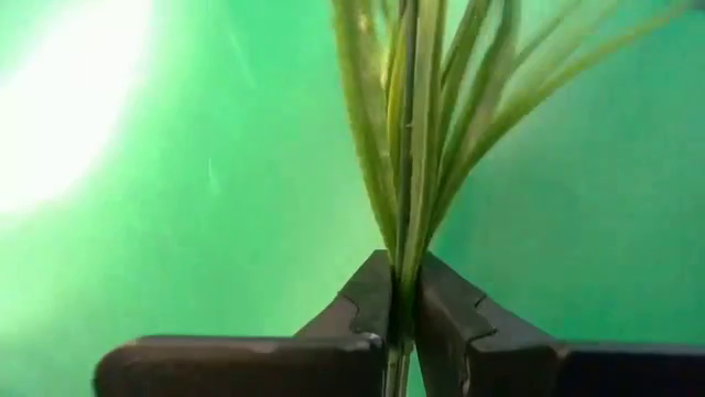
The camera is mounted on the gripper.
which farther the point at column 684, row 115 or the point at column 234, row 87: point at column 234, row 87
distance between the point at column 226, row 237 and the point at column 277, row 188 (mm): 38
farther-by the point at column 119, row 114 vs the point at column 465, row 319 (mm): 162
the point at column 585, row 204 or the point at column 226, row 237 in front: point at column 585, row 204
